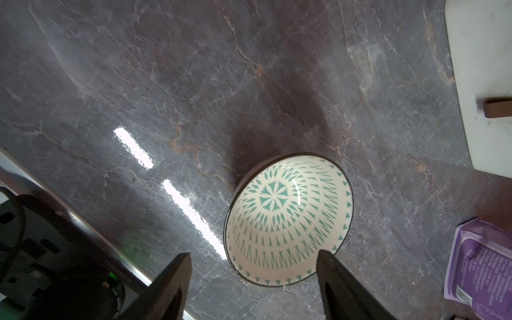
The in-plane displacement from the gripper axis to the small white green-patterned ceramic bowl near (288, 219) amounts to 0.039 meters to the right and 0.062 meters down.
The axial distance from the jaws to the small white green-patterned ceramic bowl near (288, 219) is 0.092 meters.
